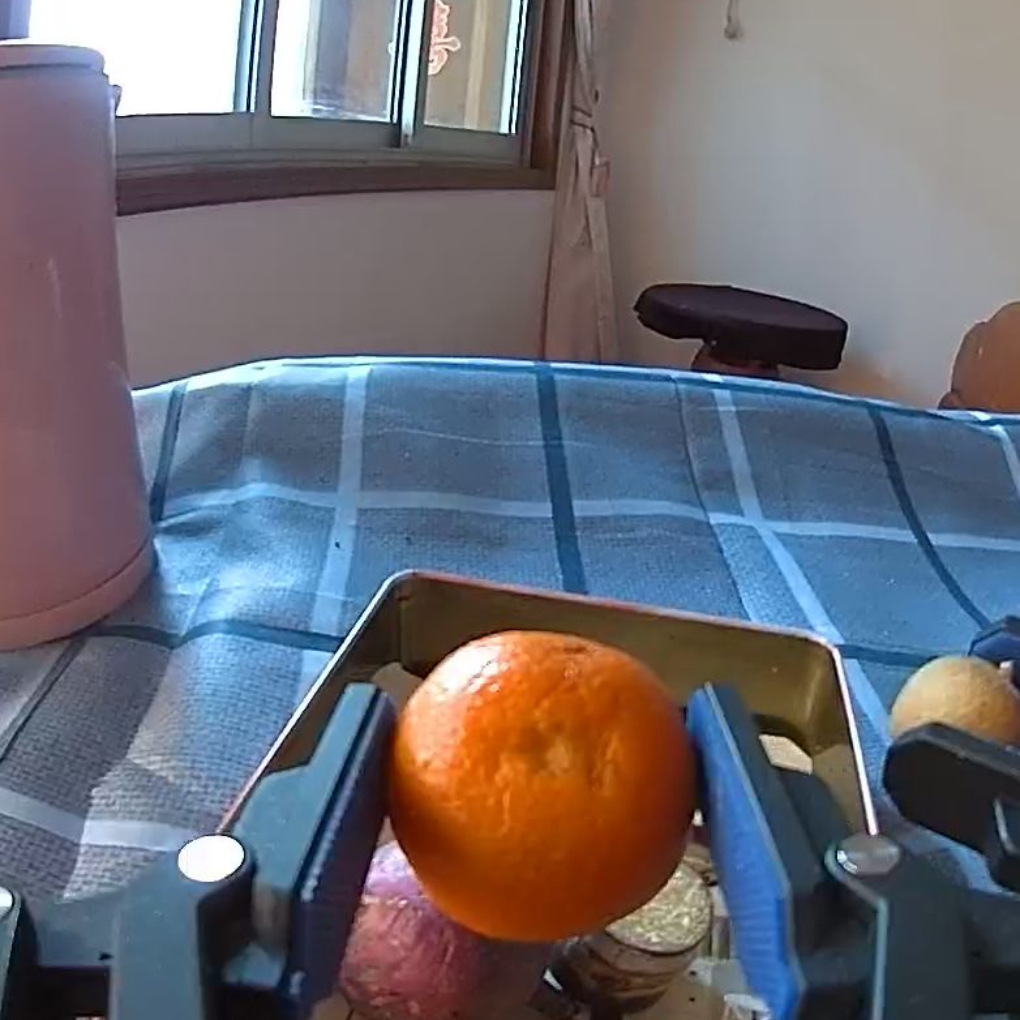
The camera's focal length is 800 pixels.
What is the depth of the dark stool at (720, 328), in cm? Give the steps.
Actual size ≈ 56.7 cm
Edges: (639, 320), (844, 342)
Size in pixels = sqrt((844 - 639)^2 + (342 - 320)^2) = 206 px
Distance from the camera = focal length * actual size / size in pixels = 800 * 56.7 / 206 = 220.2 cm
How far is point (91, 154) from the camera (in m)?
0.253
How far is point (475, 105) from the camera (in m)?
2.085
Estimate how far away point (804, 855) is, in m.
0.078
